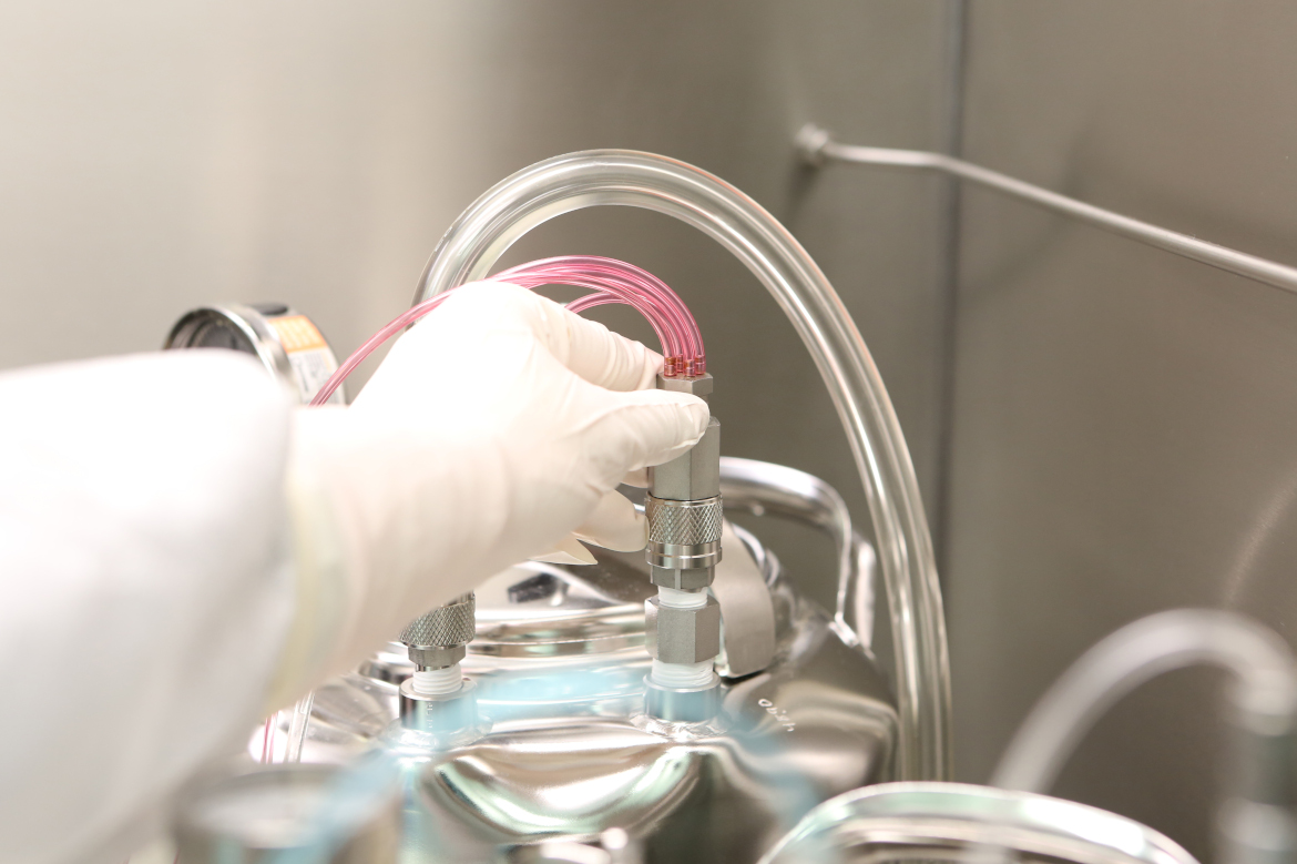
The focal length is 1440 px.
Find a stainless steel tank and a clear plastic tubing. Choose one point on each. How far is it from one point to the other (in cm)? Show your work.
Stainless steel tank: at (601, 724), depth ≈ 56.1 cm
Clear plastic tubing: at (825, 348), depth ≈ 61.4 cm
Offset across the image ≈ 17.7 cm
Depth offset = 61.4 - 56.1 = 5.3 cm
Total distance = √(offset across the image² + depth offset²) = √(17.7² + 5.3²) = 18.5 cm
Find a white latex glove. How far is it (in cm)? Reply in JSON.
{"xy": [467, 465], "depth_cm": 47.7}
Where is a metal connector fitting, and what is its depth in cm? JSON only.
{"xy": [684, 532], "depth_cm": 55.3}
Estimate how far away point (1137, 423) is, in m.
0.769
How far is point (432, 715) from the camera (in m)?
0.552
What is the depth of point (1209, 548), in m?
0.700
